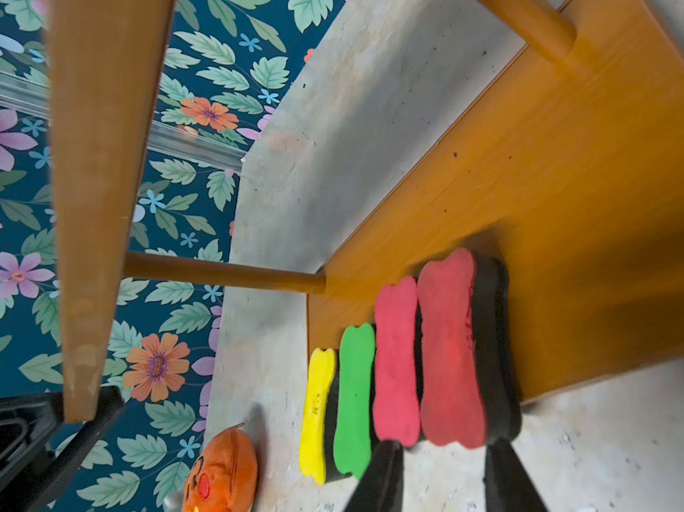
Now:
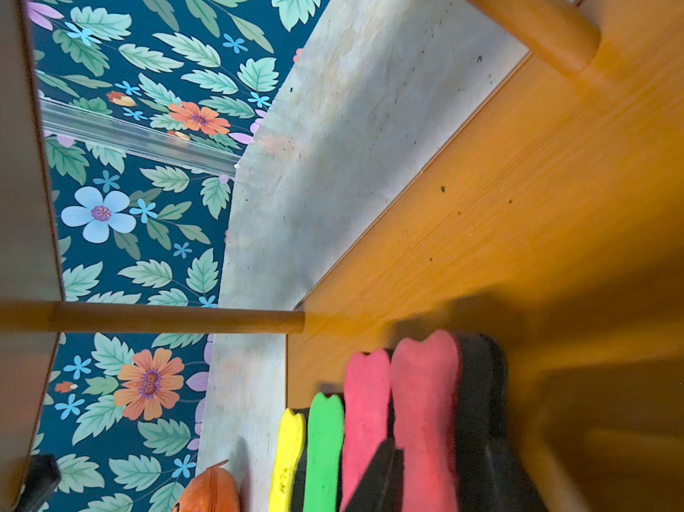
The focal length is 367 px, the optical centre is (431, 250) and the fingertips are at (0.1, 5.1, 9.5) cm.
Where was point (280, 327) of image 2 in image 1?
[303, 286]
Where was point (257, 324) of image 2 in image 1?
[285, 283]
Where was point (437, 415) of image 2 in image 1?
[456, 307]
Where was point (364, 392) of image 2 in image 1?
[393, 312]
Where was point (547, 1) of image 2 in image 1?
[538, 6]
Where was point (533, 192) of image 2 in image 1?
[527, 148]
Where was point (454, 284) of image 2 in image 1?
[465, 226]
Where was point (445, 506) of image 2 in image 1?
[464, 365]
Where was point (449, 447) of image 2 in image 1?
[466, 325]
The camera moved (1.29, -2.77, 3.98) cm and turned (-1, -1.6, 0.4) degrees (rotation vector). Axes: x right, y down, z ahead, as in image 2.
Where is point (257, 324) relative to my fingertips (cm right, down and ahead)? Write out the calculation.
In image 1: (285, 283)
Lens distortion: small
With the camera's turn undone = (285, 283) rotated by (1, 1.6, -0.4) degrees = (297, 277)
Disparity in y = 277 - 324 = -47 px
Pixels from centre = 277 - 250 = 27 px
Depth = (focal length · move down - pixels from centre · move ahead) / disparity = (367 · (-2.77) - 27 · 3.98) / (-47) = (-1016.59 - 107.46) / (-47) = -1124.05 / (-47) = 23.9 cm
Right of the camera ≈ -11.5 cm
Down from the camera ≈ 4.6 cm
Offset = (right, down, depth) - fingertips = (-11.5, 4.6, 23.9) - (0.1, 5.1, 9.5) = (-11.6, -0.5, 14.4) cm
Between the fingers? no
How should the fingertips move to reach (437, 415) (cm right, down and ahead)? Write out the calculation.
In image 1: (456, 307)
Lens distortion: small
With the camera's turn undone = (456, 307) rotated by (1, 1.6, -0.4) degrees = (467, 300)
Disparity in y = 300 - 415 = -115 px
Pixels from centre = 300 - 250 = 50 px
Depth = (focal length · move down - pixels from centre · move ahead) / disparity = (367 · (-2.77) - 50 · 3.98) / (-115) = (-1016.59 - 199) / (-115) = -1215.59 / (-115) = 10.6 cm
Right of the camera ≈ 0.2 cm
Down from the camera ≈ 4.5 cm
Offset = (right, down, depth) - fingertips = (0.2, 4.5, 10.6) - (0.1, 5.1, 9.5) = (0.1, -0.6, 1.1) cm
Between the fingers? maybe
